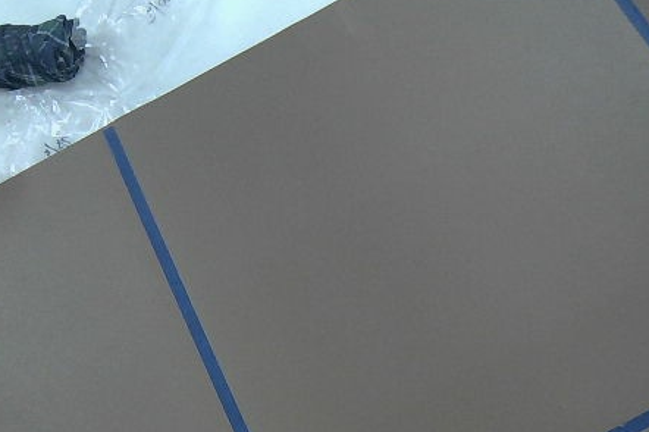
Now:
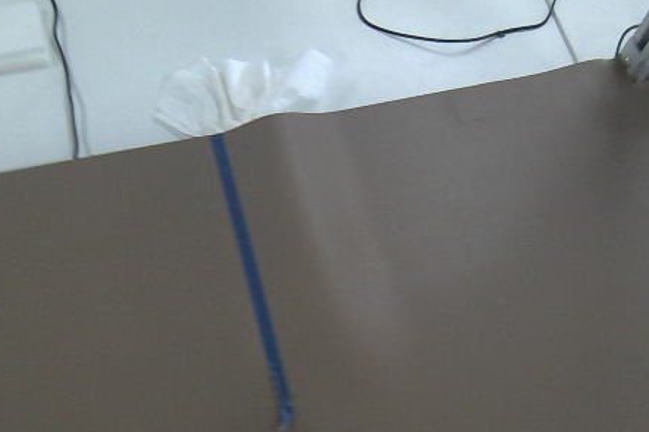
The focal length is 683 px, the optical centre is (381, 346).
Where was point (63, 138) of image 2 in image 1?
out of view
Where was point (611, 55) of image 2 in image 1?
out of view
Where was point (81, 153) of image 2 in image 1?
out of view
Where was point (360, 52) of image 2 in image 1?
out of view
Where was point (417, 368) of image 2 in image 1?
out of view
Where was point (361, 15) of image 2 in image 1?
out of view
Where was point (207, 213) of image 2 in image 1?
out of view
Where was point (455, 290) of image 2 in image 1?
out of view
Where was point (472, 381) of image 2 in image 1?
out of view
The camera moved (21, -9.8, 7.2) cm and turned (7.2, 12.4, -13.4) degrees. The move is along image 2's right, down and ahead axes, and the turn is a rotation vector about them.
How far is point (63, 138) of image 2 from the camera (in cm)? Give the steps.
Same point in image 1: out of view, so can't triangulate
Depth ~ 61.6 cm
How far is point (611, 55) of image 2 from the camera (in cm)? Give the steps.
Same point in image 1: out of view, so can't triangulate
Depth ~ 72.9 cm
